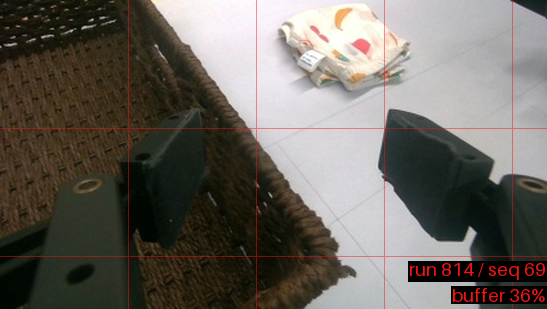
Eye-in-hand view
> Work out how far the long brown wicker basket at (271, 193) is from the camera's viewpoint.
4 in
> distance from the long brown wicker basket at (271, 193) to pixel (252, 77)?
9 in
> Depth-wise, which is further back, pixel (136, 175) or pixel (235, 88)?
pixel (235, 88)
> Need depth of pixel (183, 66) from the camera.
6 in
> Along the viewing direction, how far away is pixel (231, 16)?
15 in
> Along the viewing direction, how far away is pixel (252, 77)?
13 in
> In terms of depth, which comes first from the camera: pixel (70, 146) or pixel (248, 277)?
pixel (248, 277)
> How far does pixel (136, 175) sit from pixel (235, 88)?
10 in
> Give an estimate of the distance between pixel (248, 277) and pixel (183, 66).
6 in
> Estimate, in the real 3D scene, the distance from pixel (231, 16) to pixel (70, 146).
11 in
